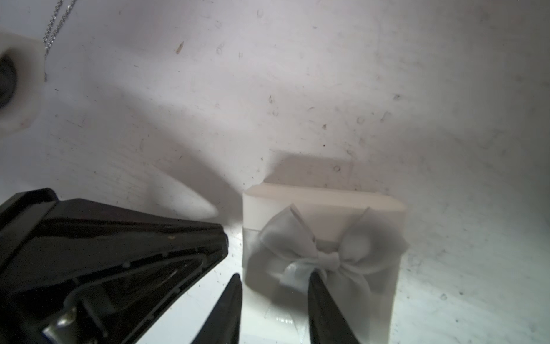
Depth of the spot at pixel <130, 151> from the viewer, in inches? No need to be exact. 6in, roughly.
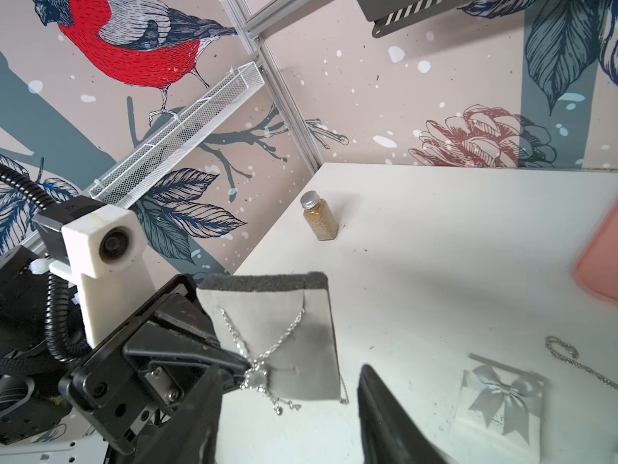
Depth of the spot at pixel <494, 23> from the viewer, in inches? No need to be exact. 17in, roughly.
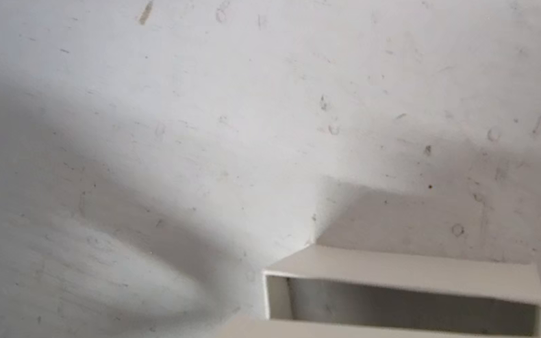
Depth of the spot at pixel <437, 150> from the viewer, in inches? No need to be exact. 5in, roughly.
